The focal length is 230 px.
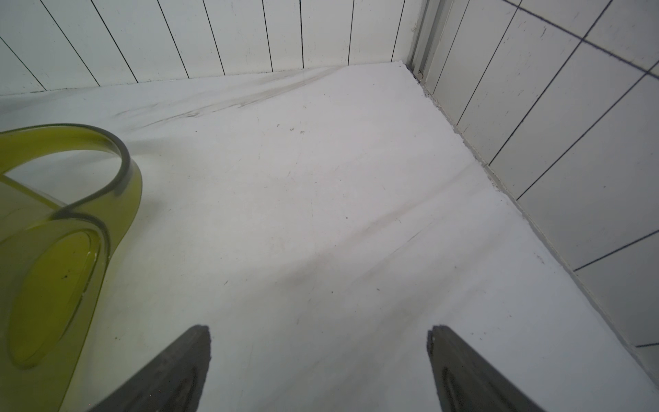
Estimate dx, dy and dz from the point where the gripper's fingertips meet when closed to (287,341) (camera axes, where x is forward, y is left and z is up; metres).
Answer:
(0.048, 0.021, -0.028)

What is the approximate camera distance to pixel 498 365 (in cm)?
13.7

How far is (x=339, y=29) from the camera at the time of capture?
0.33m

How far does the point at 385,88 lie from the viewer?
333 millimetres

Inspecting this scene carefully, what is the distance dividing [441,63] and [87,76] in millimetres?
545

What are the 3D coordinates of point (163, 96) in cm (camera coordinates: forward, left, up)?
(31.1, 21.0, 13.7)

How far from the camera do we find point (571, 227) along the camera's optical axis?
0.21 metres

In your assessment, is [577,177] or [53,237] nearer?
[53,237]

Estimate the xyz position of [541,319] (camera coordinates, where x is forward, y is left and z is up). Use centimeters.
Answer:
(15.1, -14.6, -7.0)

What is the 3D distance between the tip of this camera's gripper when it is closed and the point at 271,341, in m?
0.06

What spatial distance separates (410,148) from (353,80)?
6.17 inches

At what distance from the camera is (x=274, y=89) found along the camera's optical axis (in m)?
0.32

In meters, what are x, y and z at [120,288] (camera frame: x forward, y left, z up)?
(0.163, 0.141, -0.054)

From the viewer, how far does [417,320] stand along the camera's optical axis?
0.494 feet

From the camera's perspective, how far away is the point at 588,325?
149mm

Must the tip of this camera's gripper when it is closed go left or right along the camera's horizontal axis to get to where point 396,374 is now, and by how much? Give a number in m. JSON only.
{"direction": "right", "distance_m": 0.044}

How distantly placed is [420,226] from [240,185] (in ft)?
0.54

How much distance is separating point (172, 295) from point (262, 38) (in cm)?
33.0

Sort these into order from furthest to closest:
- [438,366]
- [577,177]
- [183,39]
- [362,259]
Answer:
[183,39] → [577,177] → [362,259] → [438,366]

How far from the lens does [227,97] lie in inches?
12.21

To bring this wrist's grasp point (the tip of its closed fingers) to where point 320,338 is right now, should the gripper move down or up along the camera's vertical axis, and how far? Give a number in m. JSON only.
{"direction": "down", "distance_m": 0.027}

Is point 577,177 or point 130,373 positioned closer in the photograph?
point 130,373

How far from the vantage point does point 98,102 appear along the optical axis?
11.95 inches

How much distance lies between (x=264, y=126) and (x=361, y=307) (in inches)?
8.36

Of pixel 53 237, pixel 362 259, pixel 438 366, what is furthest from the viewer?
pixel 362 259

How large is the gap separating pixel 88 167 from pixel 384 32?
1.316ft
